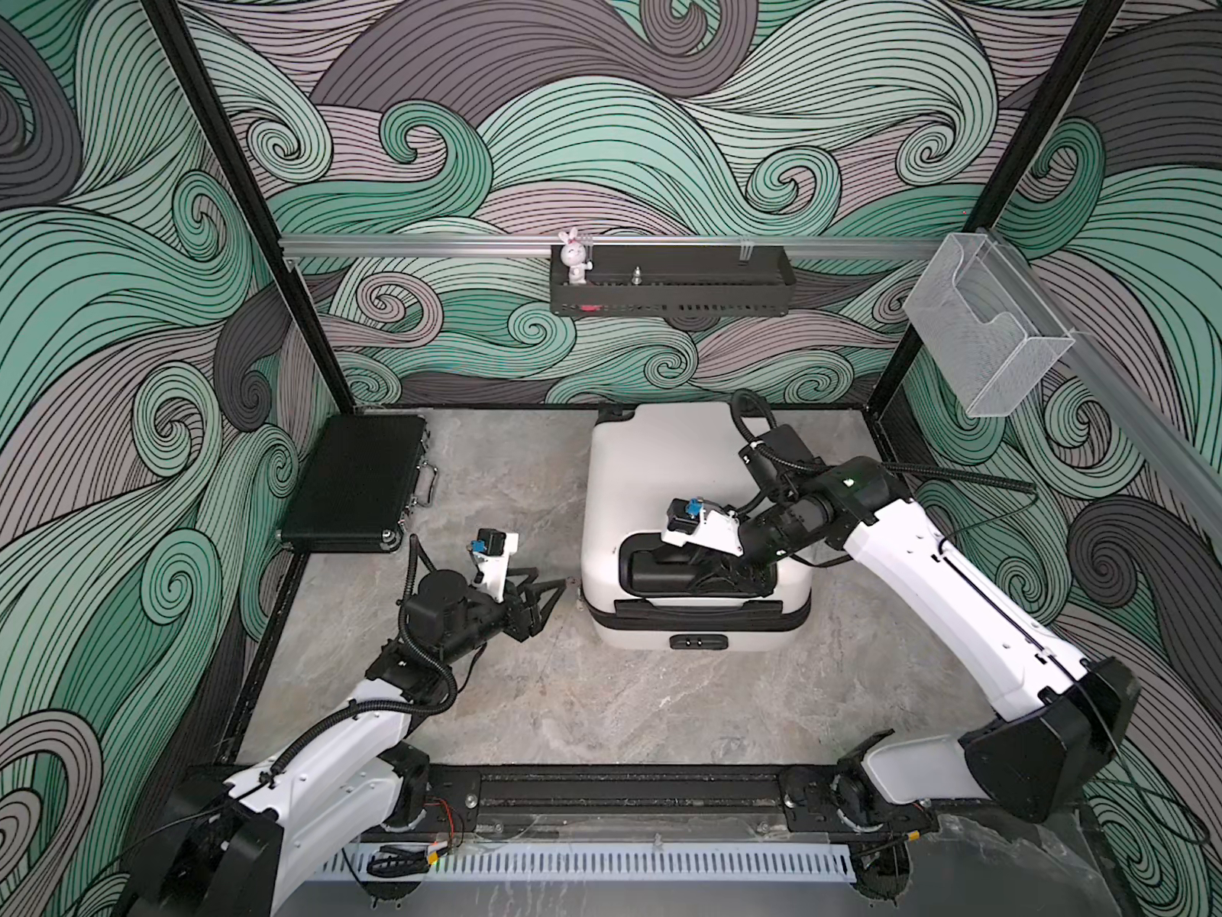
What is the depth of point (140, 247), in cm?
70.2
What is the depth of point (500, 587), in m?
0.722
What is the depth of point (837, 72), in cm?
79.1
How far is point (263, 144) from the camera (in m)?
0.859
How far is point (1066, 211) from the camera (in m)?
0.787
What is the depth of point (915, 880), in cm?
69.2
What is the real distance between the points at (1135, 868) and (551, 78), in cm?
128.2
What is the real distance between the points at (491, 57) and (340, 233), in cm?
39.4
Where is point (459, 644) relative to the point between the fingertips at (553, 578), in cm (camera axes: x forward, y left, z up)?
-12.5, 10.8, -5.3
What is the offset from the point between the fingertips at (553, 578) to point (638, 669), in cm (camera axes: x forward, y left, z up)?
6.1, -12.9, -15.7
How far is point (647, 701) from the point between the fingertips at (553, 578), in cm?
23.8
